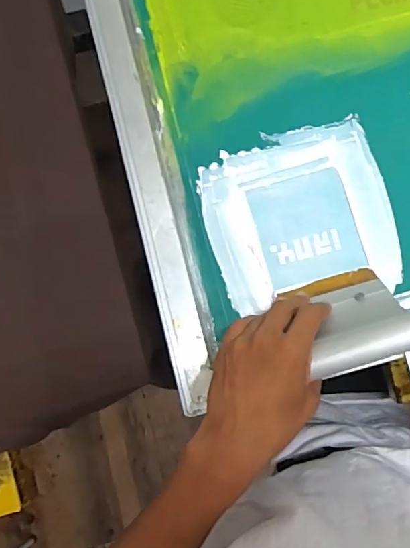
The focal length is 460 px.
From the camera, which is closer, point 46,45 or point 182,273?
point 182,273

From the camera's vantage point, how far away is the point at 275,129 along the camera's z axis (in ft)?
1.593

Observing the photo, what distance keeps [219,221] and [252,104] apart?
0.435 feet

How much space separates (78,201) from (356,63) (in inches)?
14.18

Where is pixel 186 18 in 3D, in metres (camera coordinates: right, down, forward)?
(-0.015, -0.282, 0.523)

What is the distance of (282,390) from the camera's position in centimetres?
31.6

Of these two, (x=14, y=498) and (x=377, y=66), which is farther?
(x=14, y=498)

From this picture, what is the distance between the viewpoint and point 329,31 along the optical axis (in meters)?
0.487

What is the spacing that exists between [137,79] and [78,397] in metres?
0.374

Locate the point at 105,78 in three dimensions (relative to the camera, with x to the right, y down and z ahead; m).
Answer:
(-0.096, -0.199, 0.498)

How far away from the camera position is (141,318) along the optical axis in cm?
51.7

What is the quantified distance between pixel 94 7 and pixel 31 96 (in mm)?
116

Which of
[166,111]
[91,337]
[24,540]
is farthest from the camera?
[24,540]

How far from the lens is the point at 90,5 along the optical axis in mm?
514

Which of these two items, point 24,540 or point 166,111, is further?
point 24,540

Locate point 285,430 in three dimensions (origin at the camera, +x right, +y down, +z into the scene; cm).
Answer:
(5.9, 11.1, 31.6)

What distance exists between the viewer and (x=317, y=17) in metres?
0.491

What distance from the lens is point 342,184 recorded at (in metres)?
0.459

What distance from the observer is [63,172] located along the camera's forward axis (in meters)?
0.575

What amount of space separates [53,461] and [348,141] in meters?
1.309

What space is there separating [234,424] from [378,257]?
235mm

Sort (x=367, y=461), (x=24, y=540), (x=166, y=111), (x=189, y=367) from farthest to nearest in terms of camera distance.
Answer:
(x=24, y=540) > (x=166, y=111) > (x=189, y=367) > (x=367, y=461)

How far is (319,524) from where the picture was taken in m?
0.278
